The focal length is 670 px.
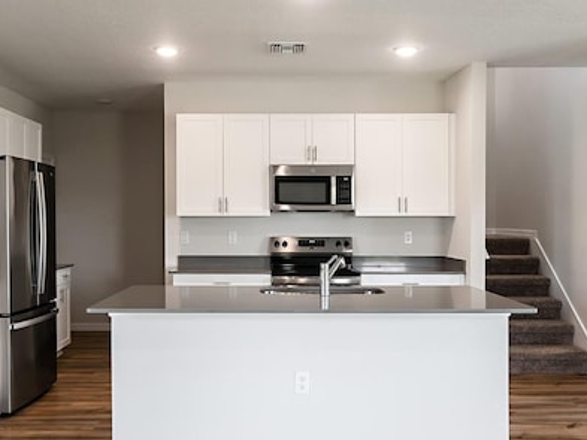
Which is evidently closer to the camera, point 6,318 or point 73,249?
point 6,318

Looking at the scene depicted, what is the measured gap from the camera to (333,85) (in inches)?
242

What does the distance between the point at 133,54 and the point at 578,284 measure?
4.24 metres

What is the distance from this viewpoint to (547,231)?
669cm

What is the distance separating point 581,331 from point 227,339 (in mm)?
3840

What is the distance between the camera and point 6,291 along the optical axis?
4.22 meters

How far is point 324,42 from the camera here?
477 centimetres

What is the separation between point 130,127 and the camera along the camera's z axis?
770 cm

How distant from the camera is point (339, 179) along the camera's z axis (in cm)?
583

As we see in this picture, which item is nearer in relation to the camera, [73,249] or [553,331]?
[553,331]

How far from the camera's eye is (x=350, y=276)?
5684mm

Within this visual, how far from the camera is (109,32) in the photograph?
435 centimetres

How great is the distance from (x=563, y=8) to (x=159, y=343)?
3054 mm

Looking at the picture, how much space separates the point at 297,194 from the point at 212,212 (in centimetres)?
76

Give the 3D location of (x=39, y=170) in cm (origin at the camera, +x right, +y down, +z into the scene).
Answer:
(-185, -36, 472)

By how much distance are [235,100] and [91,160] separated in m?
2.48

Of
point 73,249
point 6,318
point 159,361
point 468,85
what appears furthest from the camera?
point 73,249

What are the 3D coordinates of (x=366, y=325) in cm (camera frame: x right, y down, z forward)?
(37, 54, 346)

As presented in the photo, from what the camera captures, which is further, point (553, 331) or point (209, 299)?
point (553, 331)

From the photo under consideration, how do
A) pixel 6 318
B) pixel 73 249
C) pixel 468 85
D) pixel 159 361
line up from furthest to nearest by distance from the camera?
pixel 73 249
pixel 468 85
pixel 6 318
pixel 159 361

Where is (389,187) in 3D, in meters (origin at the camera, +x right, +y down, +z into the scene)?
(0.83, -0.29, 5.96)

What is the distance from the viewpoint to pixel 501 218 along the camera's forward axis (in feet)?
26.0

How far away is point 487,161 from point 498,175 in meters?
0.23
